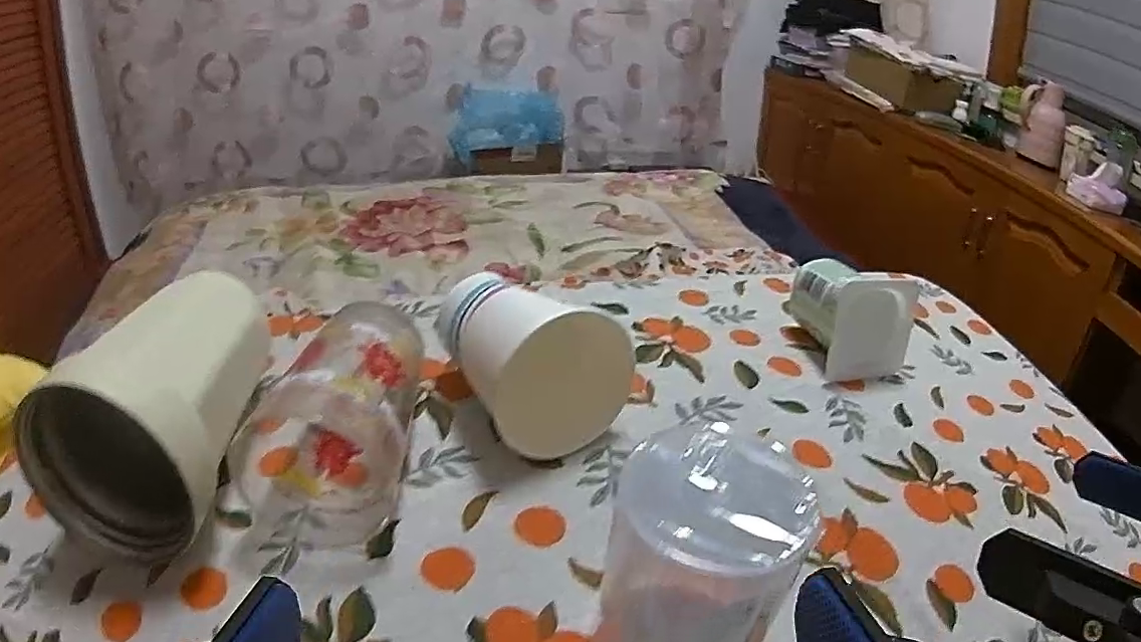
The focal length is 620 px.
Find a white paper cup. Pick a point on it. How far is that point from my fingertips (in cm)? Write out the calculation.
Where the fingertips would meet: pixel (548, 566), depth ≈ 13.1 cm
White paper cup: pixel (552, 368), depth ≈ 25.4 cm
Ahead = object depth - fingertip depth = 25.4 - 13.1 = 12.3 cm
Right of the fingertips ≈ 0.2 cm
Down from the fingertips ≈ -5.0 cm
Straight-line distance = √(ahead² + right² + down²) = √(12.3² + 0.2² + (-5.0)²) = 13.3 cm
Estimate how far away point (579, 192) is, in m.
1.356
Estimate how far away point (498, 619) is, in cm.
21.3
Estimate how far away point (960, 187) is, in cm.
124.7
